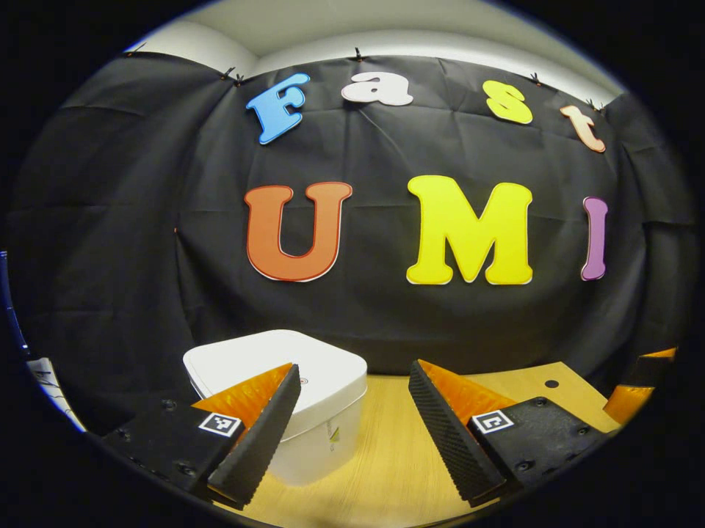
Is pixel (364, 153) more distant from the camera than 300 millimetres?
yes
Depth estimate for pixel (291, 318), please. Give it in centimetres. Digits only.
59.8
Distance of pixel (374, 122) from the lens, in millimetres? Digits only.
560
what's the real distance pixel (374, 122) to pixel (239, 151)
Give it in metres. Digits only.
0.434
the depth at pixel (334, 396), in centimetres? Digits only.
20.6
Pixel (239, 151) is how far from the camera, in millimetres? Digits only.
620
